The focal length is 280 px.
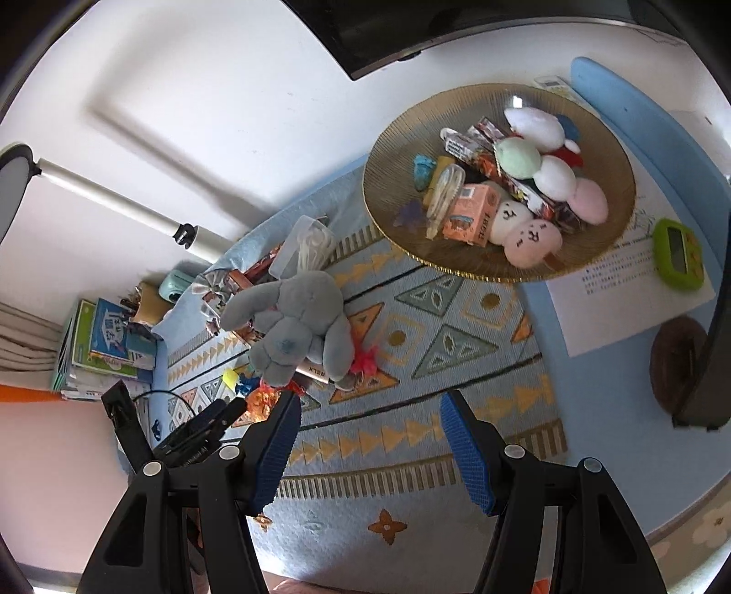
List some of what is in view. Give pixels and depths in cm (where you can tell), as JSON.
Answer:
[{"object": "round woven basket", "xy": [389, 136], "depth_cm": 27.8}, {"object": "grey plush bunny", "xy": [297, 320], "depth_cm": 28.2}, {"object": "white lamp pole", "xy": [123, 205]}, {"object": "green timer", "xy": [678, 254]}, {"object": "white sheet", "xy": [630, 301]}, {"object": "dark round coaster", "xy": [675, 360]}]

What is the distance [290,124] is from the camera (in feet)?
1.055

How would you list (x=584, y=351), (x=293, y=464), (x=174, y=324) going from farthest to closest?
(x=174, y=324), (x=293, y=464), (x=584, y=351)

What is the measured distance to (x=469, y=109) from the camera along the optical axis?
0.267 m

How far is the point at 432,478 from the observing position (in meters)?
0.224

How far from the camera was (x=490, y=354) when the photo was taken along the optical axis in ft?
0.768

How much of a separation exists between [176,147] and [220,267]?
0.720ft

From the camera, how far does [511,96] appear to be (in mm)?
229

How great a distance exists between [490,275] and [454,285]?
87 millimetres

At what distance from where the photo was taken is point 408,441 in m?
0.247

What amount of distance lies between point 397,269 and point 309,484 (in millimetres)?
269

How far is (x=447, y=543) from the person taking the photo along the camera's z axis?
0.632 ft

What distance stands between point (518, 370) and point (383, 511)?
0.189m

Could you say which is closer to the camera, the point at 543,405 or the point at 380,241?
the point at 543,405

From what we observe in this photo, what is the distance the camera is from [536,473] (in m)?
0.060

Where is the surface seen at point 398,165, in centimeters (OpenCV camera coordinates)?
(3.4, -17.1, 28.6)

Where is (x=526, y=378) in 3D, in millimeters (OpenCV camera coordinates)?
(136, 53, 211)

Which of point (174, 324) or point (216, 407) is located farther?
point (174, 324)
